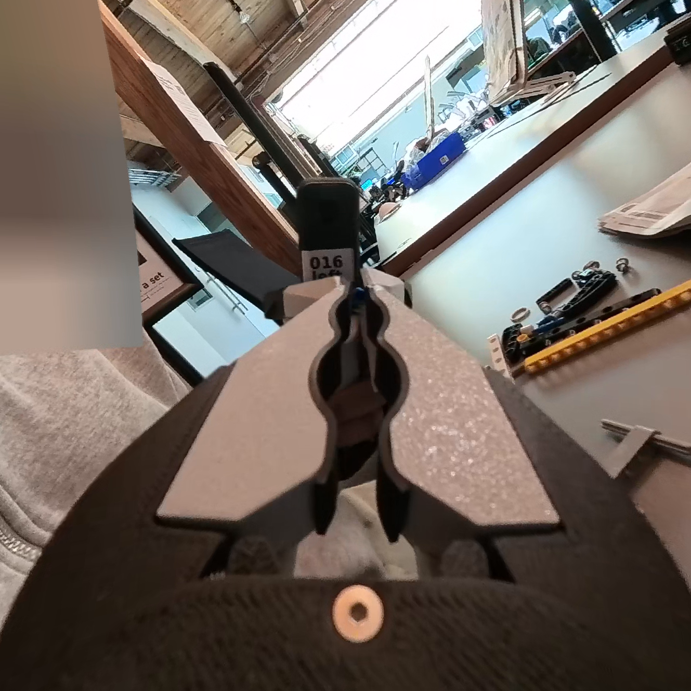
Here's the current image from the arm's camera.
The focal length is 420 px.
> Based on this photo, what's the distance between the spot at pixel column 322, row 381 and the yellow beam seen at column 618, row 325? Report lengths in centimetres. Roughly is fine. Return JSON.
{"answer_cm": 21}
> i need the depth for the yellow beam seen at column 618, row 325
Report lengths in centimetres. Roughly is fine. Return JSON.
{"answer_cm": 23}
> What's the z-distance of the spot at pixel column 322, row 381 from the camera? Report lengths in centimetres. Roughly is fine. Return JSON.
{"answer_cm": 10}
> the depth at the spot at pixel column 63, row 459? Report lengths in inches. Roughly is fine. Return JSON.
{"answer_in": 8}
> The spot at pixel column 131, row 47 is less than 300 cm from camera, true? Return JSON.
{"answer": true}
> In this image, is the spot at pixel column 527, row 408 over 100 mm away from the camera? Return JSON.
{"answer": false}
